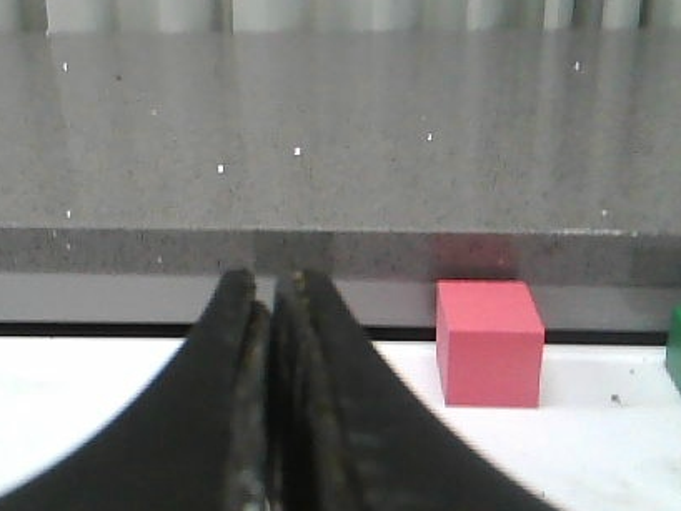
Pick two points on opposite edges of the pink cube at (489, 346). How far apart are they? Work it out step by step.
Actual span ~ 8.0 cm
Opposite edges: (488, 406), (491, 282)
Span in pixels = sqrt((491 - 488)**2 + (406 - 282)**2) = 124 px
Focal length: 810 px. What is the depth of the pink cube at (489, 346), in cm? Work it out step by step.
Distance from the camera = focal length * actual span / span in pixels = 810 * 8.0 / 124 = 52.3 cm
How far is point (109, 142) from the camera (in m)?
0.756
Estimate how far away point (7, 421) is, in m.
0.539
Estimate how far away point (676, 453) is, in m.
0.495
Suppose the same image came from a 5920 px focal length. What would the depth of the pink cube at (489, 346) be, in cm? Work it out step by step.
Distance from the camera = focal length * actual span / span in pixels = 5920 * 8.0 / 124 = 381.9 cm
